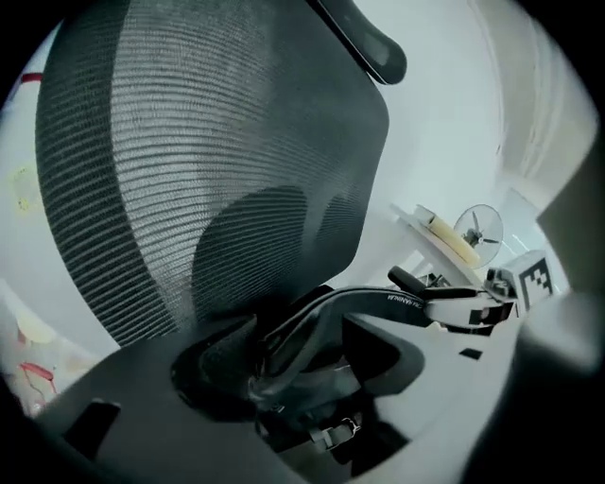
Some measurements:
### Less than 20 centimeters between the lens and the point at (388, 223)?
No

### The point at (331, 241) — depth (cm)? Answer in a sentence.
That's 25.1 centimeters.

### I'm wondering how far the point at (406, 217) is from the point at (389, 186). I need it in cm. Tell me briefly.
Looks like 13.3 centimeters.

